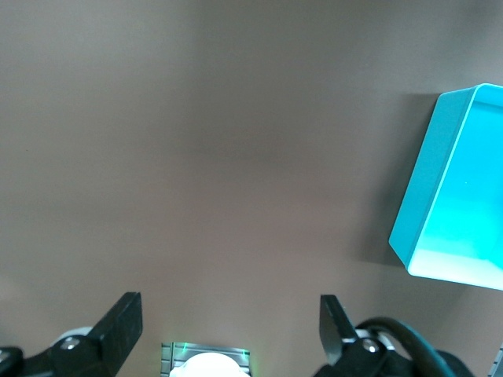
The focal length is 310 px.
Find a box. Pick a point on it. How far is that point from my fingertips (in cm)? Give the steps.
Where the fingertips would meet: pixel (233, 300), depth ≈ 16.4 cm
Box: pixel (446, 237), depth ≈ 61.3 cm
Forward = object depth - fingertip depth = 61.3 - 16.4 = 44.9 cm
Right of the fingertips ≈ 40.2 cm
Down from the fingertips ≈ 3.7 cm
Total distance = √(forward² + right² + down²) = √(44.9² + 40.2² + 3.7²) = 60.4 cm
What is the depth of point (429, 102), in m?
0.537
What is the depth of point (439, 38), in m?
0.509
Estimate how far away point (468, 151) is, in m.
0.563
